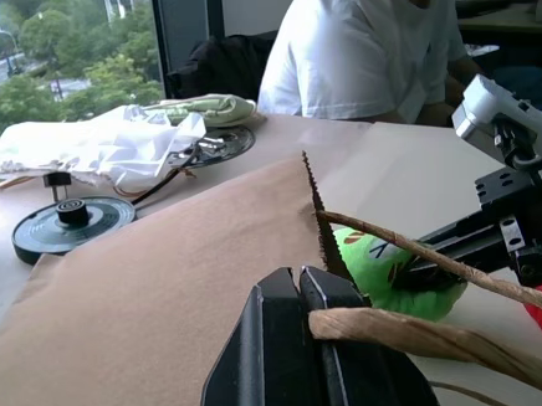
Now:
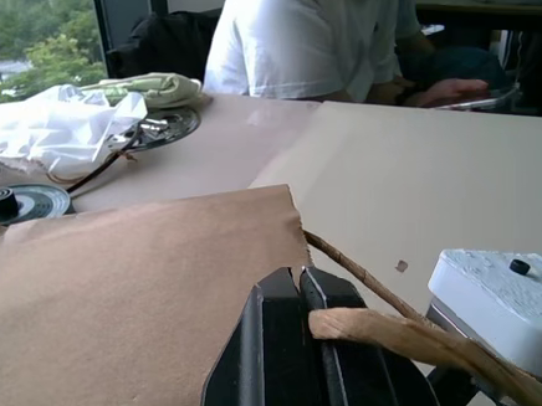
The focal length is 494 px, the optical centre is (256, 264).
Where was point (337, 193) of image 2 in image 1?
[390, 212]
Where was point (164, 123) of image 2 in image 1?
[221, 142]
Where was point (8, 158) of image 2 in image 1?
[79, 172]
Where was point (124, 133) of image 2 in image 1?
[184, 151]
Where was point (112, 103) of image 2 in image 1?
[173, 123]
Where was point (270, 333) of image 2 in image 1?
on the gripper
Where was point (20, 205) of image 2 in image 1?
[90, 215]
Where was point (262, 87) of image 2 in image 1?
[315, 108]
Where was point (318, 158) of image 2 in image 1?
[371, 178]
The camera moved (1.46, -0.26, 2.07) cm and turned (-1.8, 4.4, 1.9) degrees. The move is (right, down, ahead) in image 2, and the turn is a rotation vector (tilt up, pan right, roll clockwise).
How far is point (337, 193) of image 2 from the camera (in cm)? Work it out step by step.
Match in image 1: (390, 212)
Lens distortion: small
Corrected for the turn = (390, 212) rotated by (1.8, -4.4, -1.9) degrees = (348, 194)
Disparity in x = 348 - 337 = 11 px
Pixels from centre = 348 - 256 = 92 px
Depth = (focal length * move right - pixels from centre * move ahead) / disparity = (494 * 1.46 - 92 * 2.07) / 11 = (721.24 - 190.44) / 11 = 530.8 / 11 = 48.3 cm
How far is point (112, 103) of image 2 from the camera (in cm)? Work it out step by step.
Match in image 1: (173, 123)
Lens distortion: small
Corrected for the turn = (173, 123) rotated by (1.8, -4.4, -1.9) degrees = (127, 107)
Disparity in x = 127 - 112 = 15 px
Pixels from centre = 127 - 256 = -129 px
Depth = (focal length * move right - pixels from centre * move ahead) / disparity = (494 * 1.46 - (-129) * 2.07) / 15 = (721.24 - (-267.03)) / 15 = 988.27 / 15 = 65.9 cm
